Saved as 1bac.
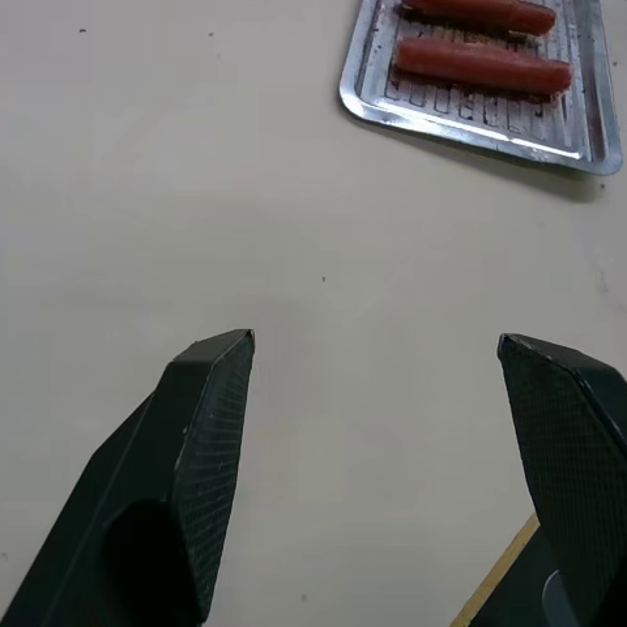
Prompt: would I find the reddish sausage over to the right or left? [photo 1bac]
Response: Right

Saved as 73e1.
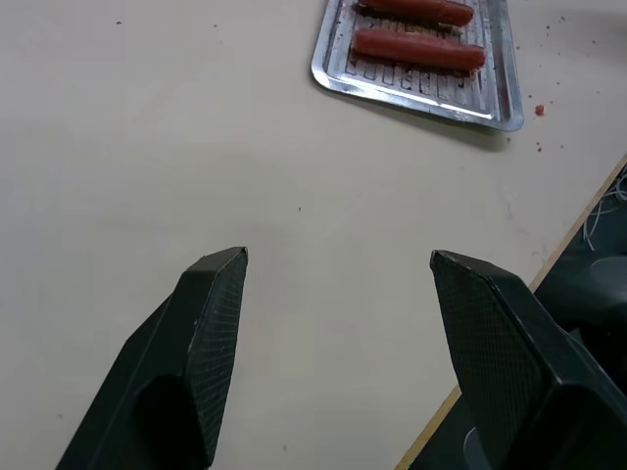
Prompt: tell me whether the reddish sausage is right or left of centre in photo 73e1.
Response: Right

